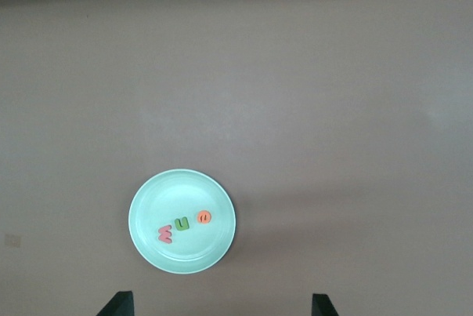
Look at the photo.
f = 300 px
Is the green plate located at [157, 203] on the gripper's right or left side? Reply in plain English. The lateral correction needed for the green plate located at [157, 203] is to the left.
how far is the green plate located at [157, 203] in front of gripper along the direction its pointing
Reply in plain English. Depth-wise, along the approach, the green plate located at [157, 203] lies in front of the fingers by 41.6cm.
